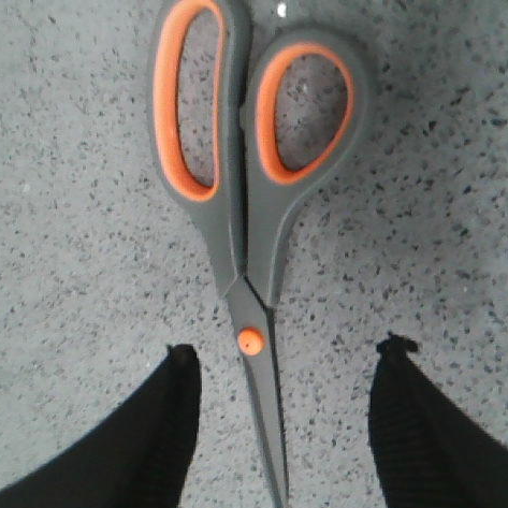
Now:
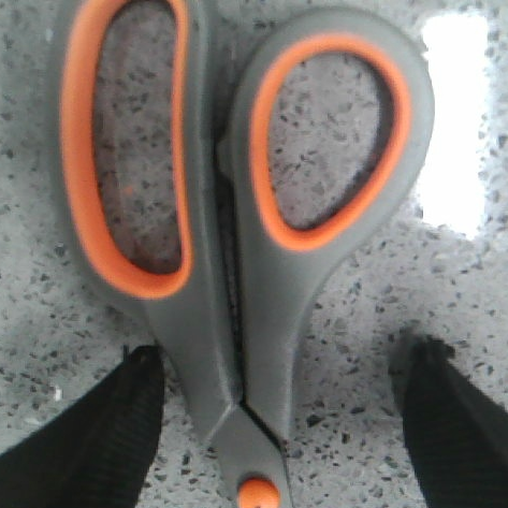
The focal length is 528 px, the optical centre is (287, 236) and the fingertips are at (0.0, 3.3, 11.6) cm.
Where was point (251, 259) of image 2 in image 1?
[253, 186]
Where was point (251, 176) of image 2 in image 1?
[256, 132]
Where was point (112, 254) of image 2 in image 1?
[178, 170]
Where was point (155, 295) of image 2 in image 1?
[197, 201]
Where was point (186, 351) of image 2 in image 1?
[214, 238]
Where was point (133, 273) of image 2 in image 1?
[189, 185]
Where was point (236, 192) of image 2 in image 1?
[246, 142]
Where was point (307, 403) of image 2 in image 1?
[290, 288]
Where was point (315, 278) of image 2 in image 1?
[290, 204]
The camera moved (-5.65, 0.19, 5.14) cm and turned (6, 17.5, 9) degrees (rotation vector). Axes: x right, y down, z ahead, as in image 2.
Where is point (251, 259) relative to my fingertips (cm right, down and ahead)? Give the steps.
In image 1: (253, 186)
Lens distortion: small
Corrected for the turn = (253, 186) rotated by (-6, -17.5, -9) degrees = (80, 260)
Disparity in x = 80 - 251 = -171 px
Pixels from centre = 80 - 287 = -207 px
Depth = (focal length * move right - pixels from centre * move ahead) / disparity = (528 * (-5.65) - (-207) * 5.14) / (-171) = (-2983.2 - (-1063.98)) / (-171) = -1919.22 / (-171) = 11.2 cm
Right of the camera = (x - centre x) * depth / focal length = (251 - 287) * 11.2 / 528 = -0.8 cm
Down from the camera = (y - centre y) * depth / focal length = (259 - 236) * 11.2 / 528 = 0.5 cm
From the fingertips = (right, down, depth) - fingertips = (-0.8, 0.5, 11.2) - (0.0, 3.3, 11.6) = (-0.8, -2.8, -0.4) cm
If I closed now, would that point be between the fingertips? no
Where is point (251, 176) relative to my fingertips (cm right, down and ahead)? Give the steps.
In image 1: (256, 132)
Lens distortion: small
Corrected for the turn = (256, 132) rotated by (-6, -17.5, -9) degrees = (75, 203)
Disparity in x = 75 - 251 = -176 px
Pixels from centre = 75 - 287 = -212 px
Depth = (focal length * move right - pixels from centre * move ahead) / disparity = (528 * (-5.65) - (-212) * 5.14) / (-176) = (-2983.2 - (-1089.68)) / (-176) = -1893.52 / (-176) = 10.8 cm
Right of the camera = (x - centre x) * depth / focal length = (251 - 287) * 10.8 / 528 = -0.7 cm
Down from the camera = (y - centre y) * depth / focal length = (176 - 236) * 10.8 / 528 = -1.2 cm
From the fingertips = (right, down, depth) - fingertips = (-0.7, -1.2, 10.8) - (0.0, 3.3, 11.6) = (-0.7, -4.5, -0.8) cm
If I closed now, would that point be between the fingertips? no
